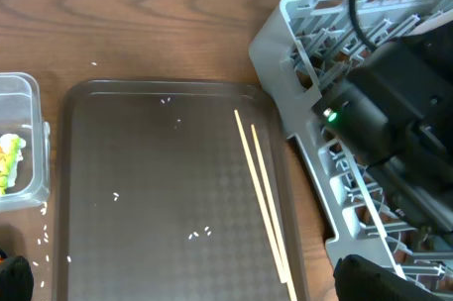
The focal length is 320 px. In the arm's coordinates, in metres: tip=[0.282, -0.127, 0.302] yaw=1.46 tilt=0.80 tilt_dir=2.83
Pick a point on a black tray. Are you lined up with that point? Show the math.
Black tray: pixel (154, 280)
Where the gripper would land if lowered straight down: (132, 268)
Gap right in the picture ~ 0.026 m
Gap up in the picture ~ -0.014 m
Picture right, in the arm's axes = (cos(yaw), sin(yaw)) = (cos(1.46), sin(1.46)) = (0.111, 0.994)
Picture up, in the arm's axes = (-sin(yaw), cos(yaw)) = (-0.994, 0.111)
Move = gap right * picture right + gap up * picture up = 0.026 * (0.111, 0.994) + (-0.014) * (-0.994, 0.111) = (0.017, 0.024) m
Target = tip + move = (0.282, -0.127) + (0.017, 0.024) = (0.299, -0.103) m
Length of the move = sqrt(0.017**2 + 0.024**2) = 0.029 m
Lined up (within 0.02 m)? 0.029 >= 0.02, so no
